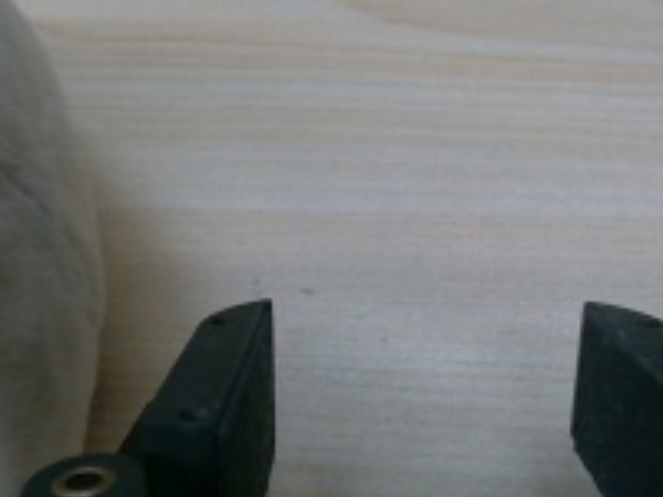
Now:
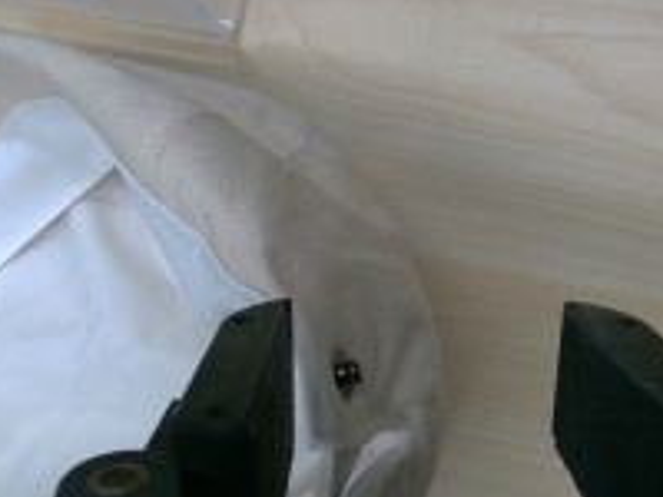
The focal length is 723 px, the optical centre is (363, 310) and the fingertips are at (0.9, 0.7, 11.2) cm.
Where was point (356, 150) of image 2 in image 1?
[73, 105]
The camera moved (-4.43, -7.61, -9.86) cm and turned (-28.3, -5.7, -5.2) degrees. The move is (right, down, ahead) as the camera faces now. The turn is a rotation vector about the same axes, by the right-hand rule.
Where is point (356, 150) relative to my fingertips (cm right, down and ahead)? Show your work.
Match in image 1: (73, 105)
Lens distortion: small
With the camera's turn undone = (73, 105) rotated by (28.3, 5.7, 5.2) degrees = (116, -405)
Parallax in y = -405 - 150 = -555 px
Pixels from centre = -405 - 310 = -715 px
Depth = (focal length * move down - pixels from centre * move ahead) / parallax = (723 * (-7.61) - (-715) * (-9.86)) / (-555) = (-5502.03 - 7049.9) / (-555) = -12551.93 / (-555) = 22.6 cm
Right of the camera = (x - centre x) * depth / focal length = (356 - 363) * 22.6 / 723 = -0.2 cm
Down from the camera = (y - centre y) * depth / focal length = (150 - 310) * 22.6 / 723 = -5.0 cm
Offset = (right, down, depth) - fingertips = (-0.2, -5.0, 22.6) - (0.9, 0.7, 11.2) = (-1.1, -5.7, 11.4) cm
If I closed now, would that point be between the fingertips? no
